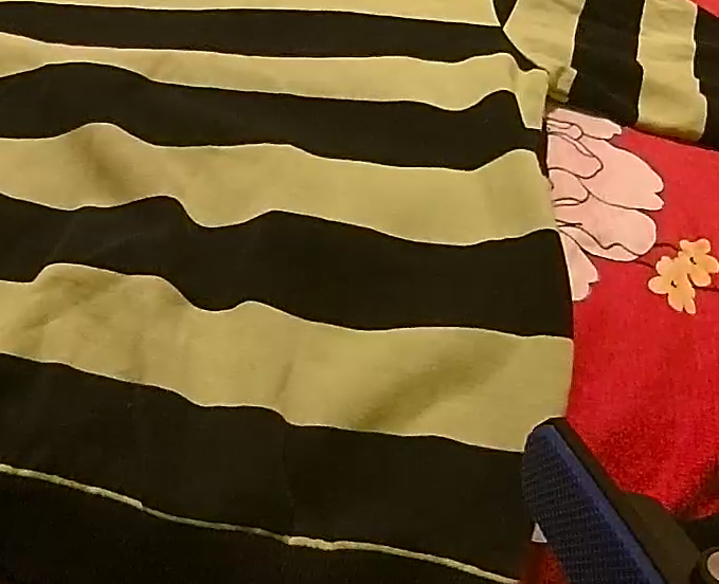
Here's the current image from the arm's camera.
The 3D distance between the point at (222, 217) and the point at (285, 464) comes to 0.105 meters.
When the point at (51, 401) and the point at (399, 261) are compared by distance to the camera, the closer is the point at (51, 401).
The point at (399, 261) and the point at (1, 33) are 0.264 meters apart.
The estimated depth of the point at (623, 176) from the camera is 0.307 meters.
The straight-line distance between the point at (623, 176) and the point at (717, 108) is 0.096 meters.
